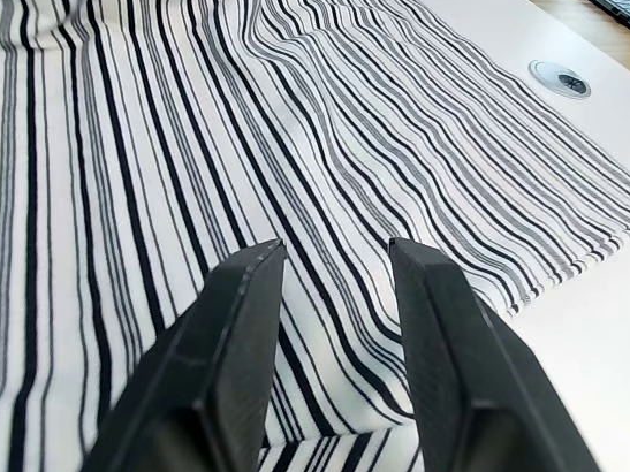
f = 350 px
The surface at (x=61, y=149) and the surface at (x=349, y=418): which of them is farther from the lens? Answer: The surface at (x=61, y=149)
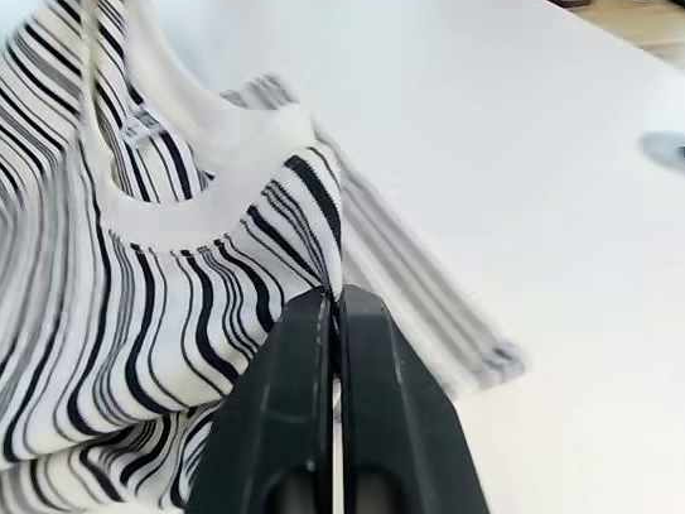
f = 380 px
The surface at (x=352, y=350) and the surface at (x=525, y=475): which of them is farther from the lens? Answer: The surface at (x=525, y=475)
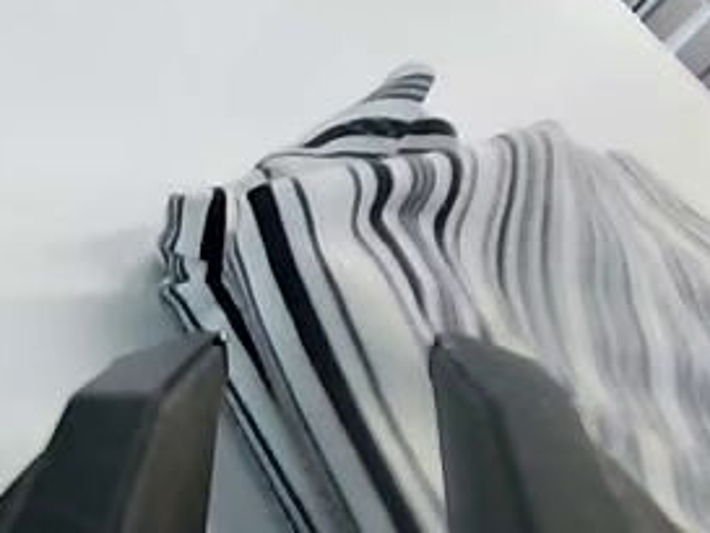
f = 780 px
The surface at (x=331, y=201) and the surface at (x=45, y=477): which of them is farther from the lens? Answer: The surface at (x=331, y=201)
